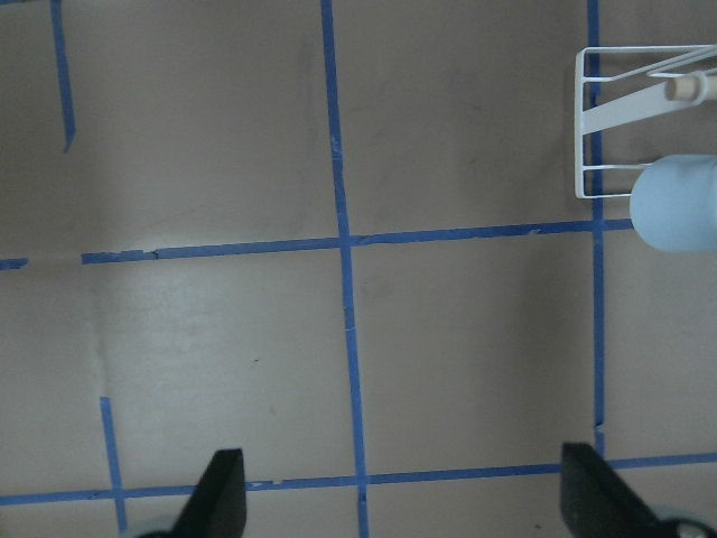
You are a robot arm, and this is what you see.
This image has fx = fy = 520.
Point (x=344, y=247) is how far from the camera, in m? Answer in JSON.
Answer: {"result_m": 0.492}
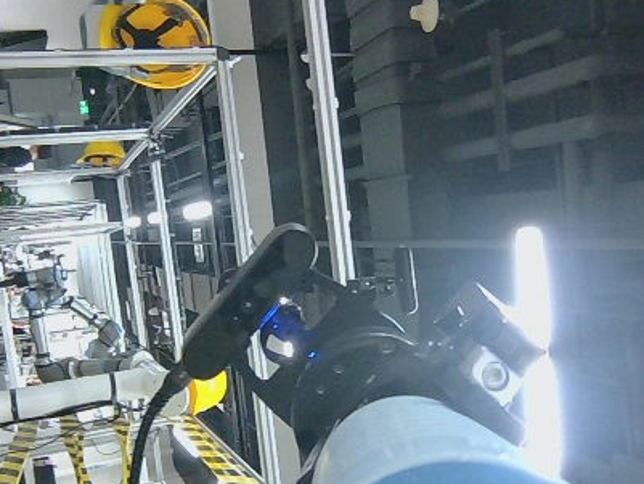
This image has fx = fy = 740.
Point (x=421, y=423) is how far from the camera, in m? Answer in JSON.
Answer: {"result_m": 0.222}
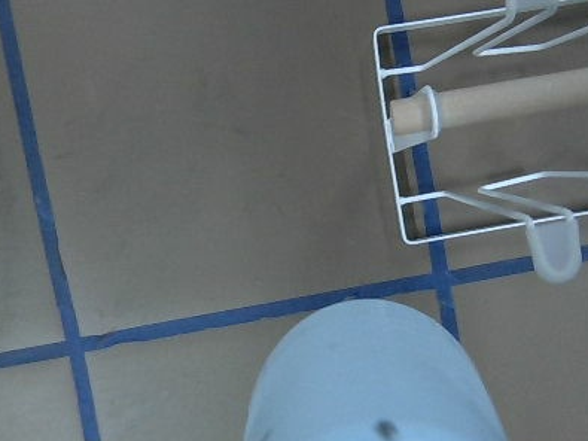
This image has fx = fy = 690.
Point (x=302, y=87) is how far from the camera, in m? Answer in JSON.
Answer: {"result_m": 0.432}
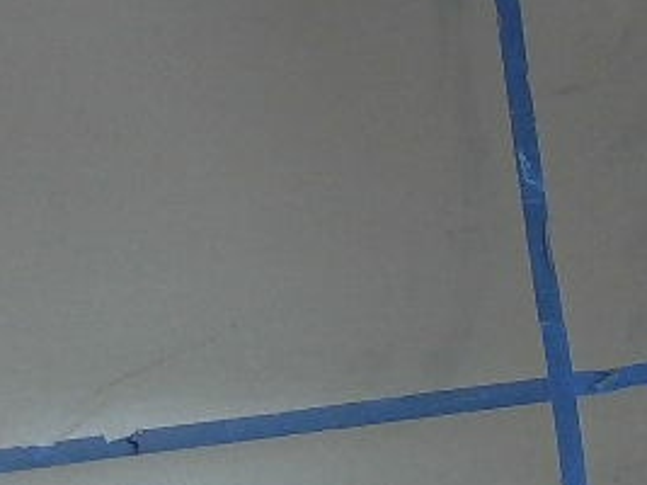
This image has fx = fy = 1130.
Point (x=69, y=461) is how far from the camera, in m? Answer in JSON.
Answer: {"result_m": 0.480}
